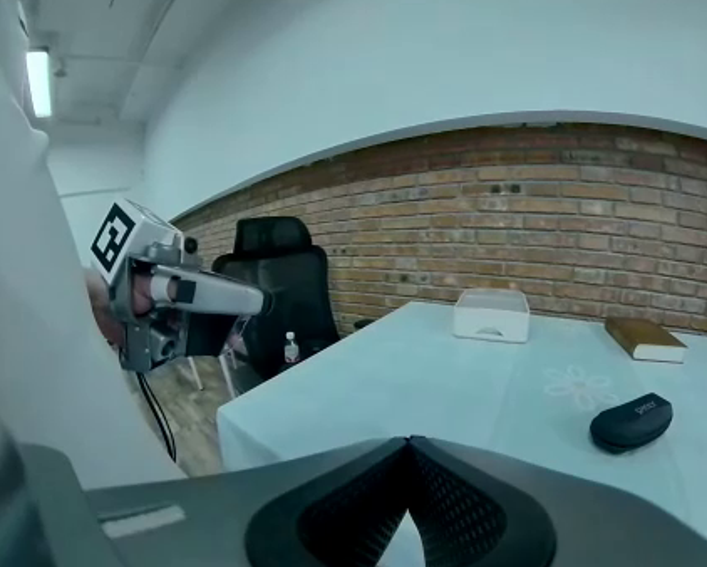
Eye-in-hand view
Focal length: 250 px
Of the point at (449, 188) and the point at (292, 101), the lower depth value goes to the point at (449, 188).
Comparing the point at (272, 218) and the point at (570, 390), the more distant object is the point at (272, 218).
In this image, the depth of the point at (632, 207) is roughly 51.0 cm.
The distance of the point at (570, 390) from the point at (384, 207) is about 99.5 cm.
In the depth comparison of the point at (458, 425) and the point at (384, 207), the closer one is the point at (458, 425).
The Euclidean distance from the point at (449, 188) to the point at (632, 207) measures 66.9 cm.
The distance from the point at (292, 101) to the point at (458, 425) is 155.9 cm.
